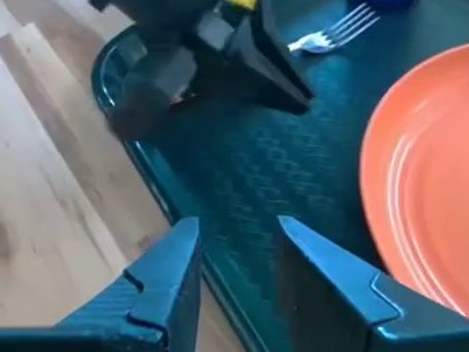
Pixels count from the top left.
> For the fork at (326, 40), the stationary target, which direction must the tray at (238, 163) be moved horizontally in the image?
Right
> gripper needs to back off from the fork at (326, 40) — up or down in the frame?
Down
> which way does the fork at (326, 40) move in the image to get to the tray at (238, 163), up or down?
Down
